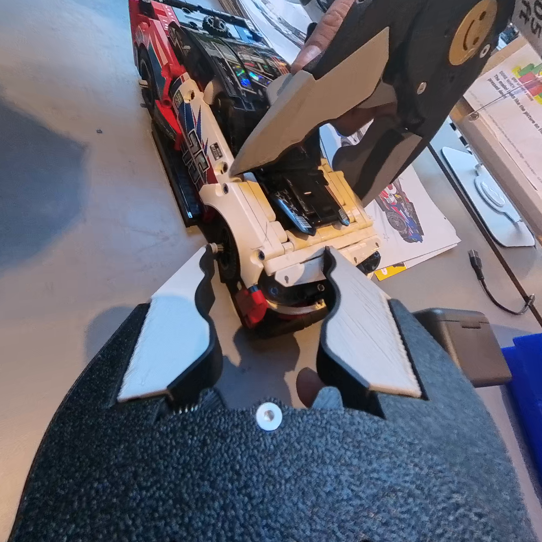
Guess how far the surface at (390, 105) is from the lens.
Around 6.3 in.
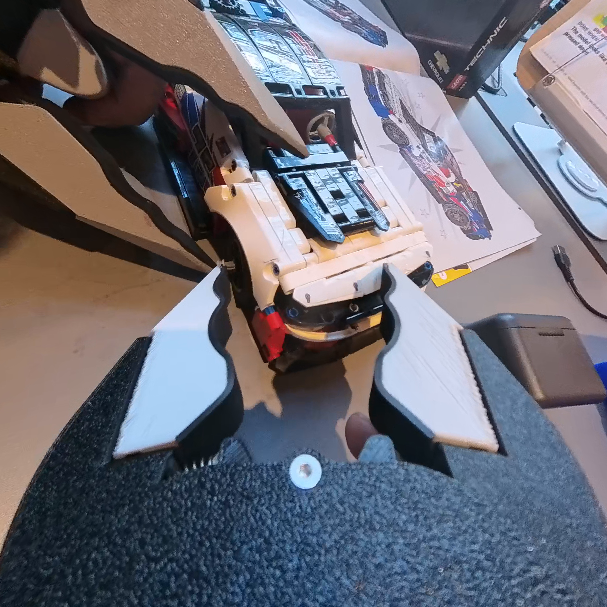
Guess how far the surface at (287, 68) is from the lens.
Around 6.1 in.
